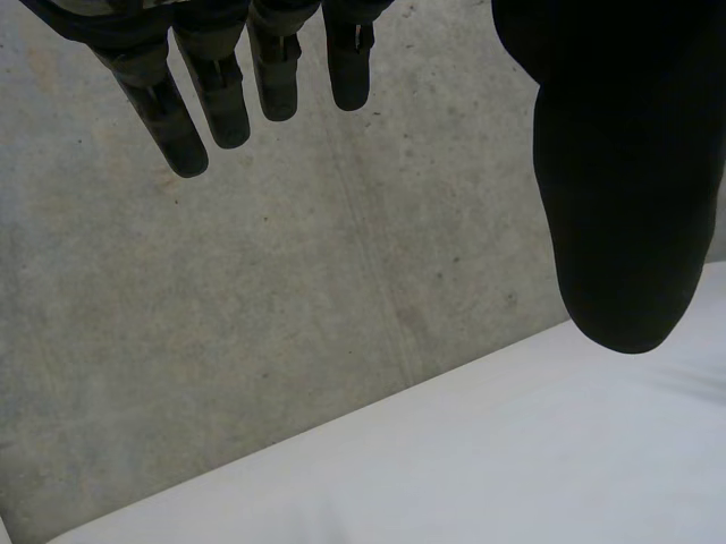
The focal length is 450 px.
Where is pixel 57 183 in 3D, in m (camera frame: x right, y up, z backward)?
(-0.398, 0.121, -0.573)

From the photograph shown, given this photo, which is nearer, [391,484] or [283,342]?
[391,484]

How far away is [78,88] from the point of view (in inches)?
22.71

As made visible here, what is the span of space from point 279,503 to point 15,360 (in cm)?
39.1

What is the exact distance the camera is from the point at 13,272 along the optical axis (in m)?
0.562

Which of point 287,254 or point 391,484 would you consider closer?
point 391,484

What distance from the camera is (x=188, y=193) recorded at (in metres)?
0.617

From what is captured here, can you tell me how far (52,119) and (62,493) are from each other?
49.0 cm

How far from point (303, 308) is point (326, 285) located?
49mm

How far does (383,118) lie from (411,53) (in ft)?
0.381

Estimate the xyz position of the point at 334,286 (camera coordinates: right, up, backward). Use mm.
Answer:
(-45, -16, -675)

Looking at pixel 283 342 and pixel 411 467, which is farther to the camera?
pixel 283 342

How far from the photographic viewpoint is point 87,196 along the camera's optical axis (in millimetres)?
583

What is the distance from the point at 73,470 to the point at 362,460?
0.391m

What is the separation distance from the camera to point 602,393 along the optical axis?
487 millimetres

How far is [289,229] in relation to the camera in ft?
2.153

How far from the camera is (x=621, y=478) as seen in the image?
0.350 meters

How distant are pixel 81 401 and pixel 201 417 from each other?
15.5 cm

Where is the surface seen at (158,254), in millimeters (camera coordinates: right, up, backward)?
(-282, 29, -608)

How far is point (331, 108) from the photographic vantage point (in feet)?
2.199

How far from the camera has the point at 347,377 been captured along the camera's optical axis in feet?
2.237
